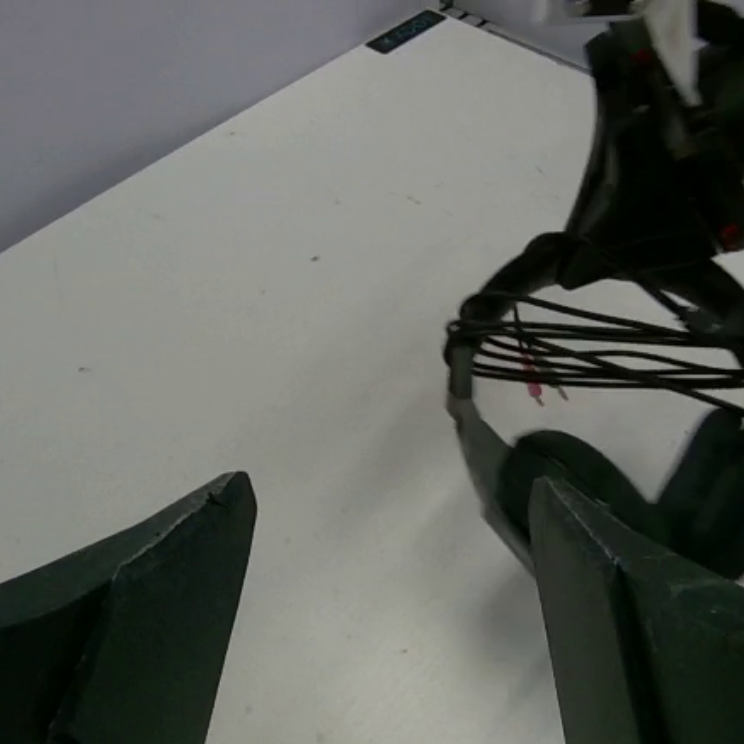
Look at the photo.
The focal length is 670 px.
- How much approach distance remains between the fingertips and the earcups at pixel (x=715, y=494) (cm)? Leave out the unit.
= 6.9
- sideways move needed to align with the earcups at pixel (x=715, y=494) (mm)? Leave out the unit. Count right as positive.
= +131
